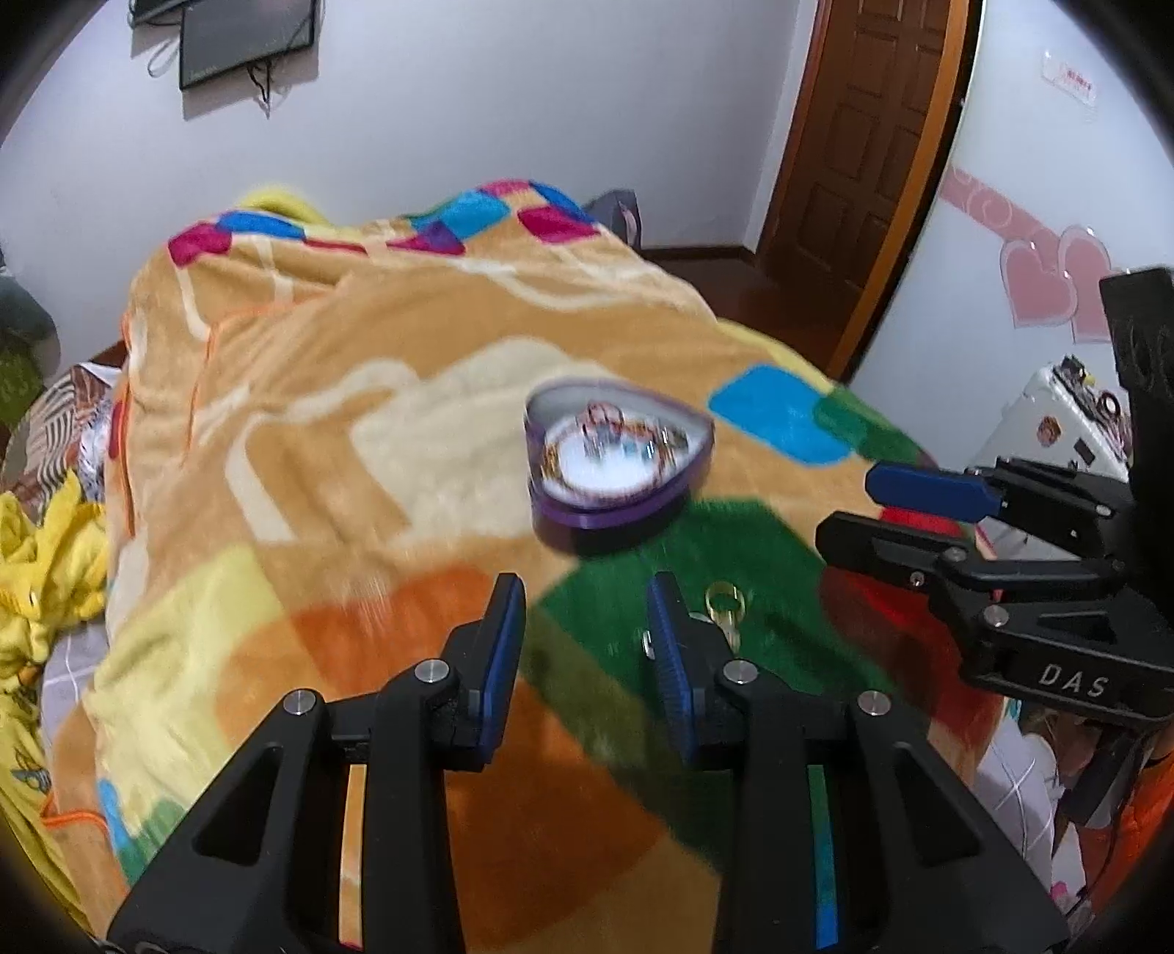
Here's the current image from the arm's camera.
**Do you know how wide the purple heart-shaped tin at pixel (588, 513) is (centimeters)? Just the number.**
8.9

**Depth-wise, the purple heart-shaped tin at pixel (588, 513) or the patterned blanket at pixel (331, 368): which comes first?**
purple heart-shaped tin

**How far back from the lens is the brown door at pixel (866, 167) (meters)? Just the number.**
1.238

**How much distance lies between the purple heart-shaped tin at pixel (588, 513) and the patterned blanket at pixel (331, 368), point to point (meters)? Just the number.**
0.212

